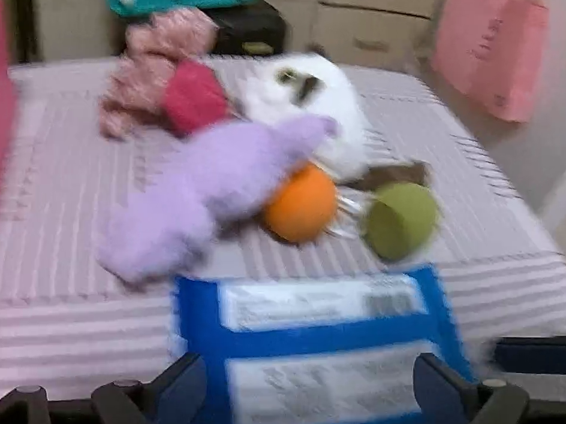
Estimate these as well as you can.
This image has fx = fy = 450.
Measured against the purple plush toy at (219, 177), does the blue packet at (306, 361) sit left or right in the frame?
right
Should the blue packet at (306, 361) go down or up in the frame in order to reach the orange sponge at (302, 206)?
up
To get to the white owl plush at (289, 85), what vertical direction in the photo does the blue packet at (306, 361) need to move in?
up
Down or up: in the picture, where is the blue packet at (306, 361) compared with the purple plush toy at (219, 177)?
down
